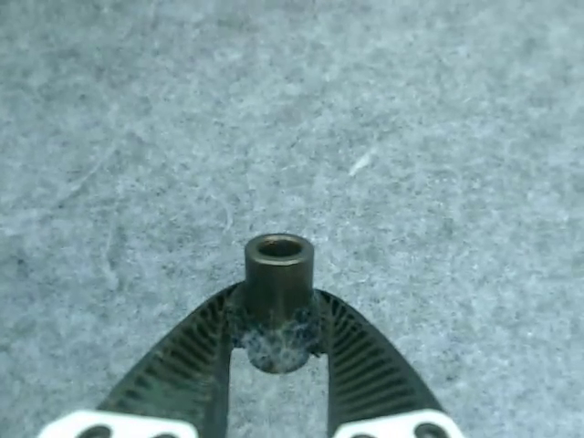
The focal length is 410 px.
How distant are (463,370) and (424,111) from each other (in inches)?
3.87

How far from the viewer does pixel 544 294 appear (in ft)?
0.50

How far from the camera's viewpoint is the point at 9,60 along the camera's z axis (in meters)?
0.17

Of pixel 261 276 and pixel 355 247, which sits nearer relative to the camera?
pixel 261 276

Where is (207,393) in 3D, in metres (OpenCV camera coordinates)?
(-0.019, 0.035, 0.083)

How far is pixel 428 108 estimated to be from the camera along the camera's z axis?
15.8 centimetres

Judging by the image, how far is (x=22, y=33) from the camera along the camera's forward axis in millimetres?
168

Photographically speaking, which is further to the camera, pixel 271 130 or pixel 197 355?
pixel 271 130

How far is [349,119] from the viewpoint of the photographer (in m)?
0.16

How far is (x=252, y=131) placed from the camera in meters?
0.16

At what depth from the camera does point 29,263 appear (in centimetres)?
16.5

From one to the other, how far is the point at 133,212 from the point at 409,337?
117 mm

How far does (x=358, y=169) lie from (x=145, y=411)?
11.1 centimetres

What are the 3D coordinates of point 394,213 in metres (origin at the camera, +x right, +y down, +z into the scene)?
(0.035, -0.002, 0.157)

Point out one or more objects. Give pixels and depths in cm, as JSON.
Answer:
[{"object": "carpet", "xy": [411, 138], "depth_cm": 15.8}, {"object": "sleeve", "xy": [278, 273], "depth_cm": 10.0}]

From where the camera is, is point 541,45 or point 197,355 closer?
point 197,355

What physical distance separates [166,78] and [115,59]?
23 millimetres

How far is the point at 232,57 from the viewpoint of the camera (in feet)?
0.53
